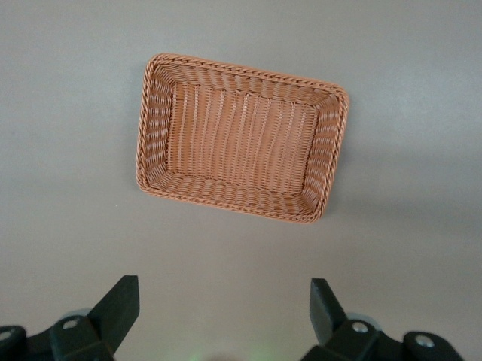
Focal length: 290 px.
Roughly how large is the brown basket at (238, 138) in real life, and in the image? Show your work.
Physical span ≈ 34.3 cm
Edge pixels: (140, 120), (337, 157)
Span in pixels = √((337 - 140)² + (157 - 120)²) = 200 px
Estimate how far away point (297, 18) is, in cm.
50.9
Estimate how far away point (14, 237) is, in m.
0.62
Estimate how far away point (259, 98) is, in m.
0.54
